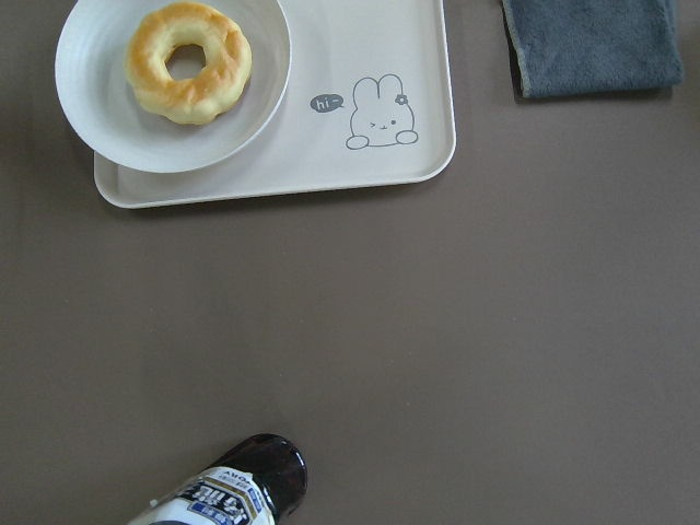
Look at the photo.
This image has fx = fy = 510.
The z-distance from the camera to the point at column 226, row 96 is 16 in.
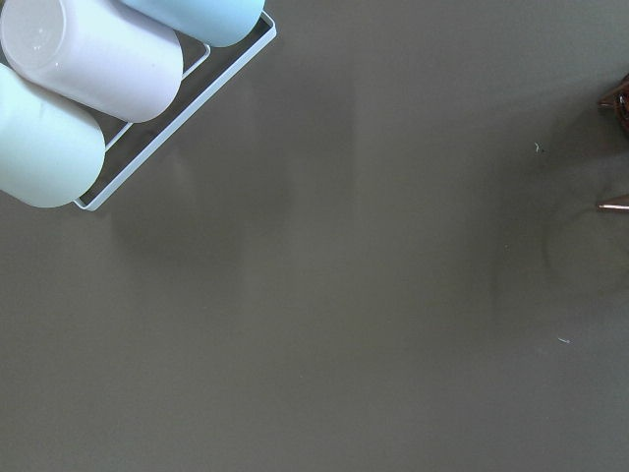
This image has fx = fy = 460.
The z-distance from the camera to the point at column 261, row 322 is 15 in.
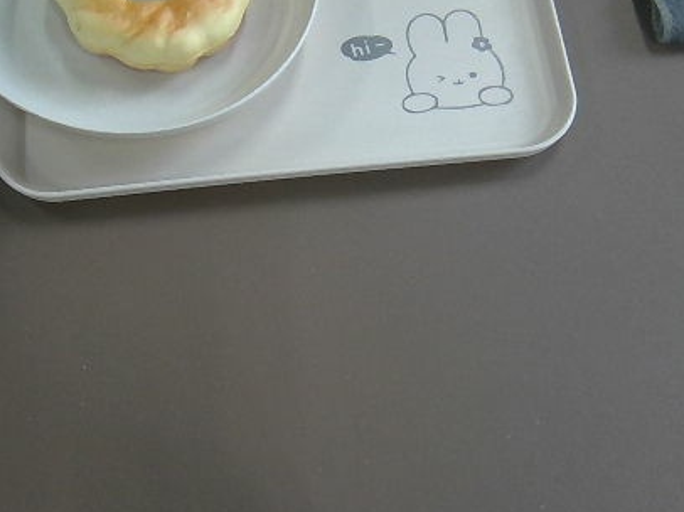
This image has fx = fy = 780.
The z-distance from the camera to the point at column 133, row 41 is 16 in.
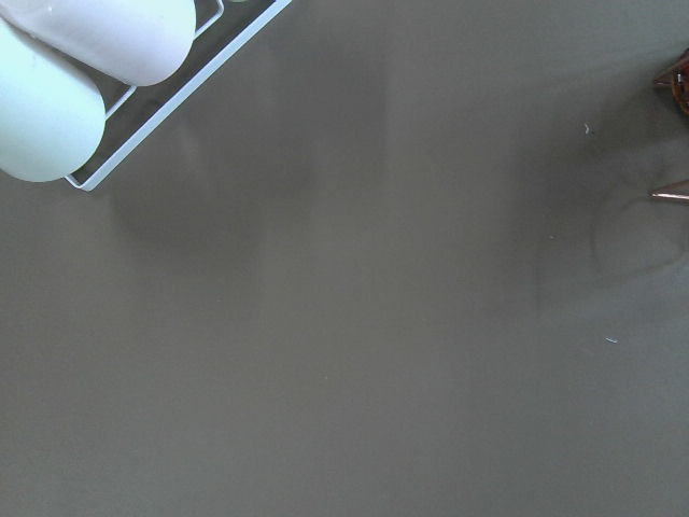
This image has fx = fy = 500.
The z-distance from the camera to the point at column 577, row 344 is 15 in.
